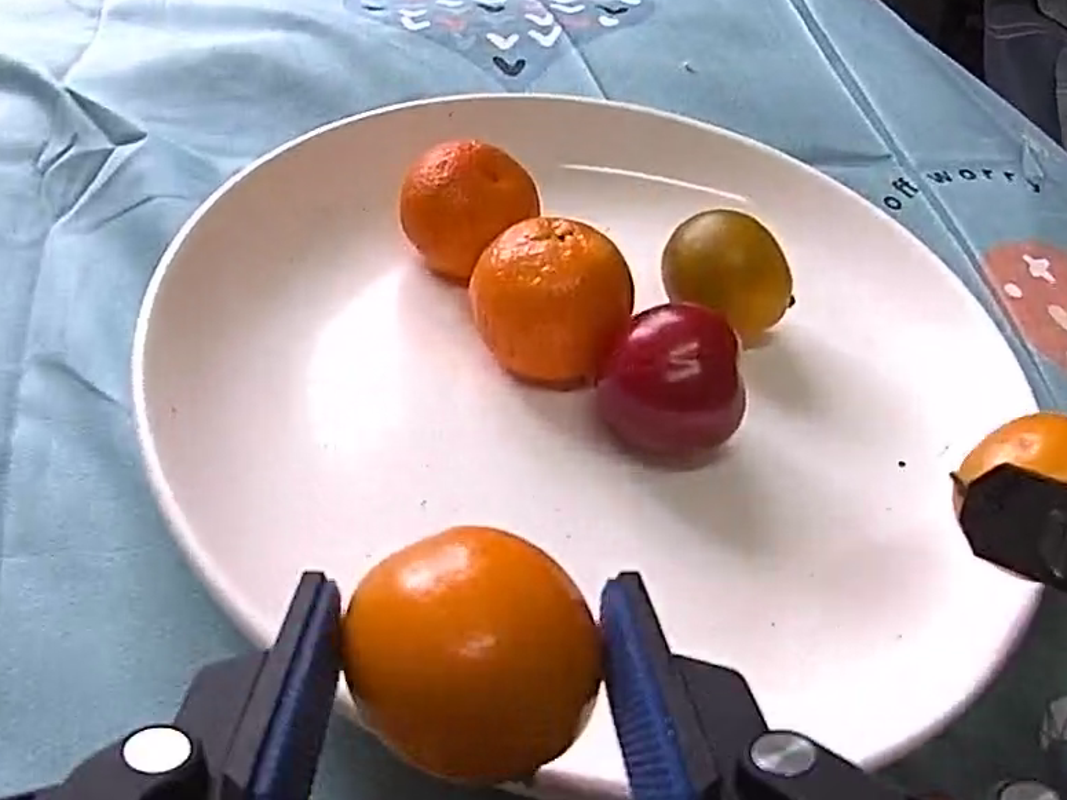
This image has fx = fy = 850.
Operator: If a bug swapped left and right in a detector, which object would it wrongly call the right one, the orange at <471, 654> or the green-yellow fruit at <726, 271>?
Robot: the orange
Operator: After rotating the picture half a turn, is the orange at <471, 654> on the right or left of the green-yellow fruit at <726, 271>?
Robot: right
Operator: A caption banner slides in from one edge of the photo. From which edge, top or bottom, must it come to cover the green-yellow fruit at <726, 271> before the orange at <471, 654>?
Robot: top
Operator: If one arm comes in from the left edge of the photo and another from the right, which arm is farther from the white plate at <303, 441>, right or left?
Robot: right
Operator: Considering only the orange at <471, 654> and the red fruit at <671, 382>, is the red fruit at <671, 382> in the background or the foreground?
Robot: the background
